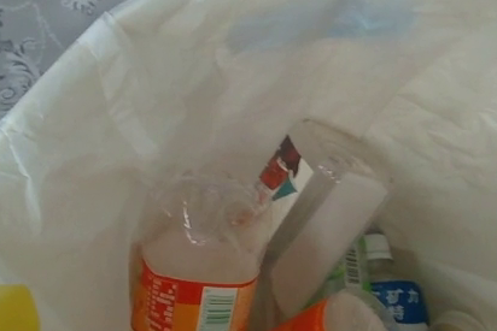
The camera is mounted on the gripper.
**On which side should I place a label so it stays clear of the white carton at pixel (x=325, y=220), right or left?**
Left.

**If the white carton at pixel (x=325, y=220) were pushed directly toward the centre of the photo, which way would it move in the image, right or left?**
Left.

